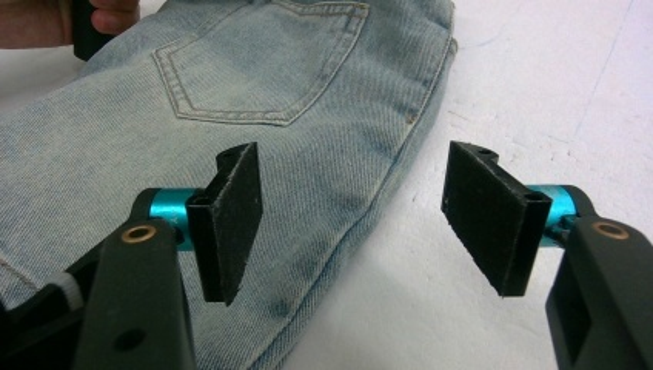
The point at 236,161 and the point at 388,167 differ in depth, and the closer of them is the point at 236,161.
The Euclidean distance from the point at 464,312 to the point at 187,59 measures 21 cm.
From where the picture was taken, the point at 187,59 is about 21 cm away.
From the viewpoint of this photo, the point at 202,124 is 19 cm away.
